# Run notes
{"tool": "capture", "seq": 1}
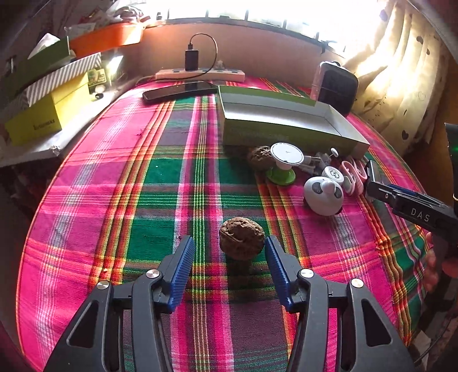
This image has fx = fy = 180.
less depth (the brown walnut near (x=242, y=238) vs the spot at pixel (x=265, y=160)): The brown walnut near (x=242, y=238)
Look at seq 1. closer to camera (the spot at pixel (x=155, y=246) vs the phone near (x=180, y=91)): The spot at pixel (x=155, y=246)
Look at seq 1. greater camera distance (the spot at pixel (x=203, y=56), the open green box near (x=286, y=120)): The spot at pixel (x=203, y=56)
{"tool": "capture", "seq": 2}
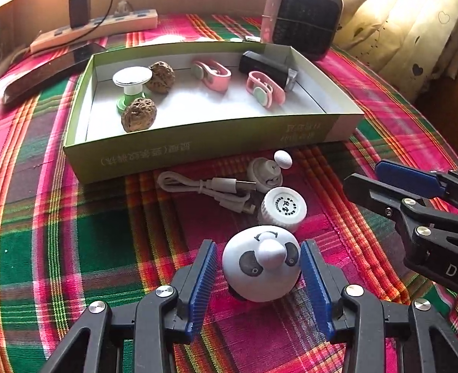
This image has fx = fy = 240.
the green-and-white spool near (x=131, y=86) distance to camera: 6.4 inches
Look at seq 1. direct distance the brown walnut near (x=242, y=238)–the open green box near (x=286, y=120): 9.7 inches
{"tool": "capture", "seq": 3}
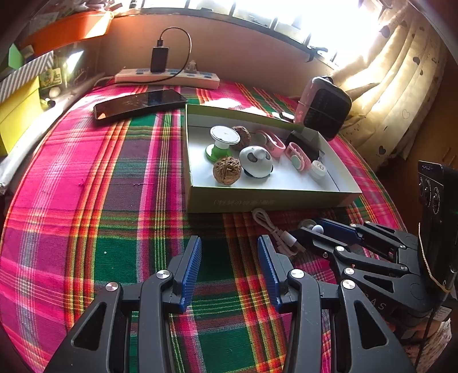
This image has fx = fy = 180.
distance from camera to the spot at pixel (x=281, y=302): 2.5 inches
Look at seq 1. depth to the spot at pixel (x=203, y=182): 6.6 inches
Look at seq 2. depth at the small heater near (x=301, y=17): 10.4 inches
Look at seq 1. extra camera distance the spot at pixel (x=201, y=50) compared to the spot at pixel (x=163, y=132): 9.7 inches
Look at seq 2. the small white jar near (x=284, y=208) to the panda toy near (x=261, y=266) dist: 1.5 inches
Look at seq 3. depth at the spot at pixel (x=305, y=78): 19.7 inches
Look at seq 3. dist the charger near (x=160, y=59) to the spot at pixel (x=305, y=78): 19.5 inches
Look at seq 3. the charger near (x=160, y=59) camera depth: 11.5 inches
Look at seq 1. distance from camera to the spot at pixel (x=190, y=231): 5.3 inches
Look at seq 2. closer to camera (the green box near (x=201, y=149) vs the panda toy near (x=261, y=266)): The panda toy
